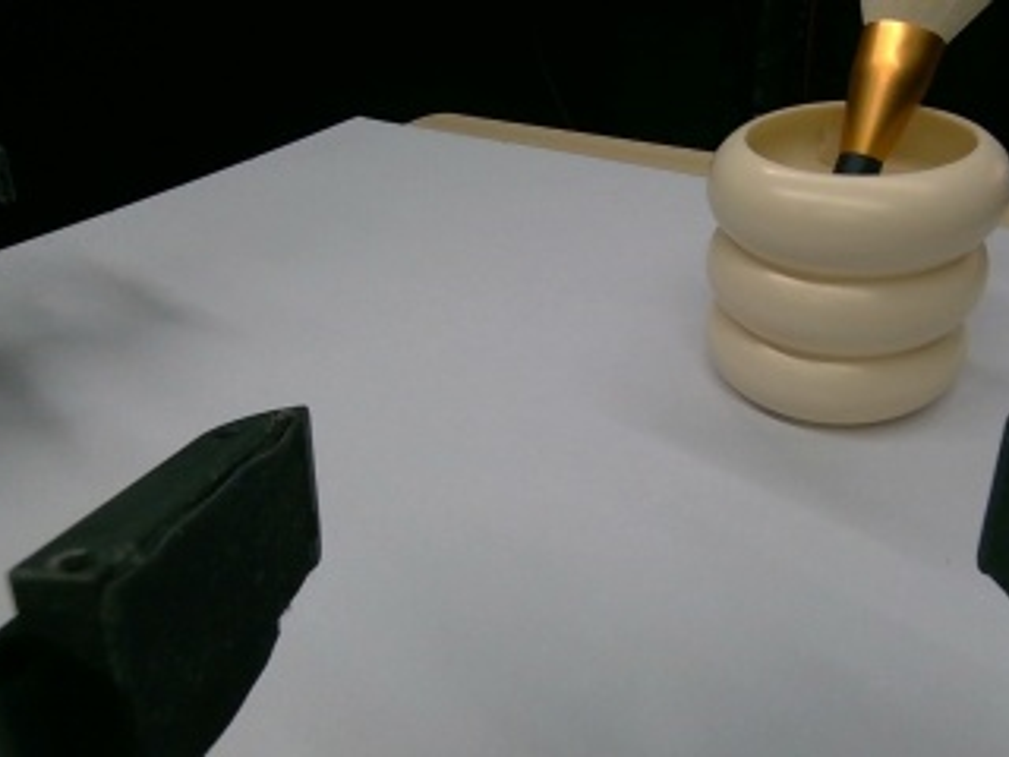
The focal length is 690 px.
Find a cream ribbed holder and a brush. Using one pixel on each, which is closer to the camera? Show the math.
Cream ribbed holder: at (846, 266), depth ≈ 22.2 cm
Brush: at (887, 93), depth ≈ 24.6 cm
Depths: 22.2 < 24.6
Answer: cream ribbed holder
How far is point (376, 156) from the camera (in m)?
0.581
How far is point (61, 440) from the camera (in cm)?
31.2
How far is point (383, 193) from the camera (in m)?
0.510
